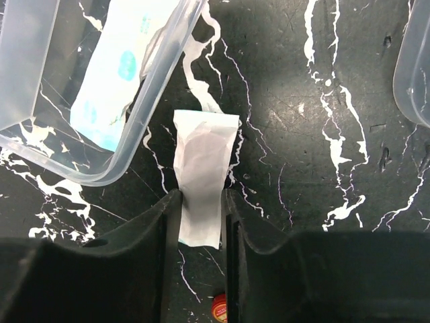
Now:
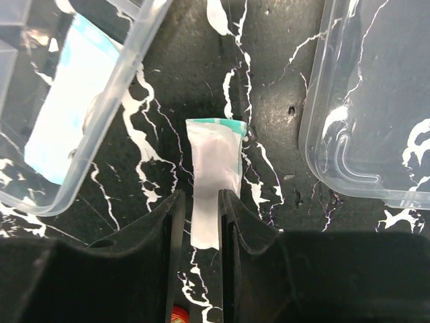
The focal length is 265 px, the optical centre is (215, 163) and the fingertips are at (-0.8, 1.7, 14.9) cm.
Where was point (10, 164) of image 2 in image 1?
[52, 133]
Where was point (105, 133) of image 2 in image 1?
[164, 89]
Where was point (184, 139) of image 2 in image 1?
[254, 88]
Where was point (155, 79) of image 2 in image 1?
[223, 12]
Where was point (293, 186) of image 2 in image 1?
[381, 140]
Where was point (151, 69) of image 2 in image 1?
[219, 0]
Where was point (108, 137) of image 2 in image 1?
[165, 93]
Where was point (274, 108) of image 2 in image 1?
[366, 40]
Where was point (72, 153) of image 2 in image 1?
[128, 112]
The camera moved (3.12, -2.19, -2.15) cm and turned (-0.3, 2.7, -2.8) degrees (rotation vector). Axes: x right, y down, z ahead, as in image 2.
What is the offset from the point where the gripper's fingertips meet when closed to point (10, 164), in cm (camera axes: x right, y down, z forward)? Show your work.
Match in image 1: (52, 133)
Lens distortion: small
With the camera's turn undone = (52, 133) rotated by (0.3, -2.7, 2.8) degrees = (36, 122)
Shift in y = 122 - 164 = -42 px
Pixels from centre = 122 - 163 = -41 px
Depth = (focal length × move down - pixels from centre × move ahead) / shift = (265 × (-2.19) - (-41) × (-2.15)) / (-42) = (-580.35 - 88.15) / (-42) = -668.5 / (-42) = 15.9 cm
Right of the camera ≈ -12.5 cm
Down from the camera ≈ 0.0 cm
From the fingertips = (right, down, depth) - fingertips = (-12.5, 0.0, 15.9) - (-0.8, 1.7, 14.9) = (-11.7, -1.7, 1.0) cm
Between the fingers? no
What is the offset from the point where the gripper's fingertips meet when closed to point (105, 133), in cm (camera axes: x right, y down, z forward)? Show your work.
Match in image 1: (164, 89)
Lens distortion: small
With the camera's turn undone = (164, 89) rotated by (0.3, -2.7, 2.8) degrees = (155, 84)
Shift in x = 155 - 105 = 50 px
Pixels from centre = 155 - 215 = -60 px
Depth = (focal length × move right - pixels from centre × move ahead) / shift = (265 × 3.12 - (-60) × (-2.15)) / 50 = (826.8 - 129) / 50 = 697.8 / 50 = 14.0 cm
Right of the camera = (x - centre x) × depth / focal length = (105 - 215) × 14.0 / 265 = -5.8 cm
Down from the camera = (y - centre y) × depth / focal length = (133 - 163) × 14.0 / 265 = -1.6 cm
From the fingertips = (right, down, depth) - fingertips = (-5.8, -1.6, 14.0) - (-0.8, 1.7, 14.9) = (-5.0, -3.3, -0.9) cm
Between the fingers? no
